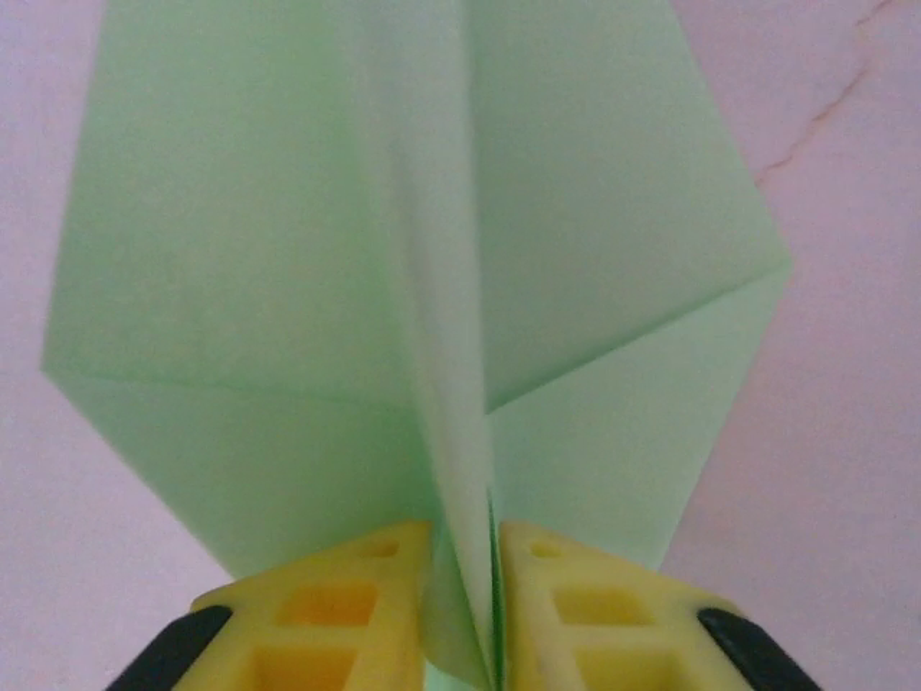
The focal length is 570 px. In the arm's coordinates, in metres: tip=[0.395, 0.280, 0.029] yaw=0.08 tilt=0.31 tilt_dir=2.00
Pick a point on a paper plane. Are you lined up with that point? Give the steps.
Paper plane: at (288, 259)
Going straight down, the gripper lands at: (471, 520)
Offset right in the image ≈ -0.032 m
Offset up in the image ≈ 0.047 m
Image right, in the arm's axes = (cos(yaw), sin(yaw)) = (cos(0.08), sin(0.08)) = (0.997, 0.080)
Image up, in the arm's axes = (-sin(yaw), cos(yaw)) = (-0.080, 0.997)
Move = offset right · image right + offset up · image up = -0.032 · (0.997, 0.080) + 0.047 · (-0.080, 0.997) = (-0.036, 0.044) m
Goal = tip + move = (0.395, 0.280) + (-0.036, 0.044) = (0.359, 0.324) m
Length of the move = √((-0.036)² + 0.044²) = 0.057 m
Lined up (within 0.02 m)? 0.057 ≥ 0.02, so no
